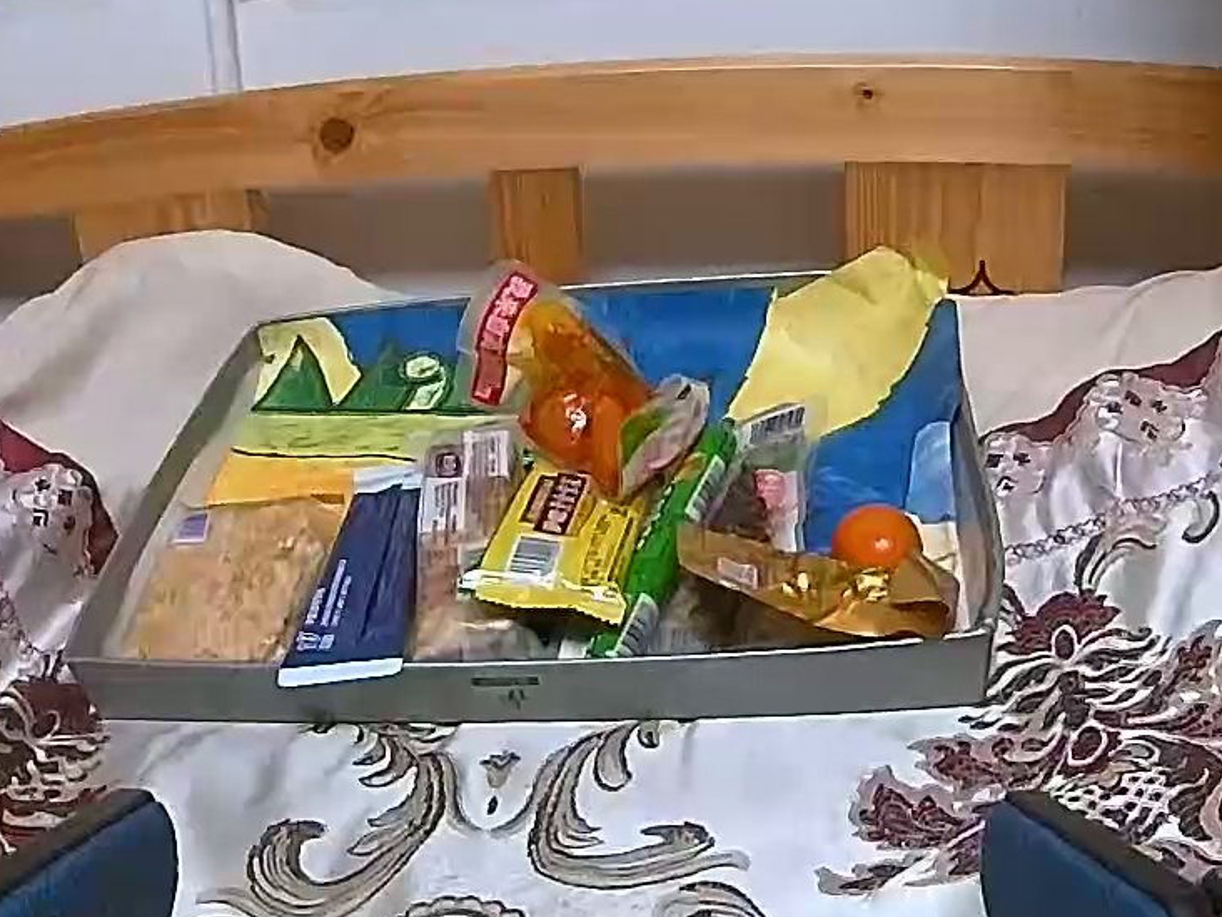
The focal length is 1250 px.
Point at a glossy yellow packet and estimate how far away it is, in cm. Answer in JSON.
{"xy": [560, 550], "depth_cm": 44.1}
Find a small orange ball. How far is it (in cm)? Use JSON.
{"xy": [875, 535], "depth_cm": 44.0}
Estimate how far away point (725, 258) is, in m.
0.651
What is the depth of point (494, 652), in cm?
43.4
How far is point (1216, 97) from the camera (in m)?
0.559
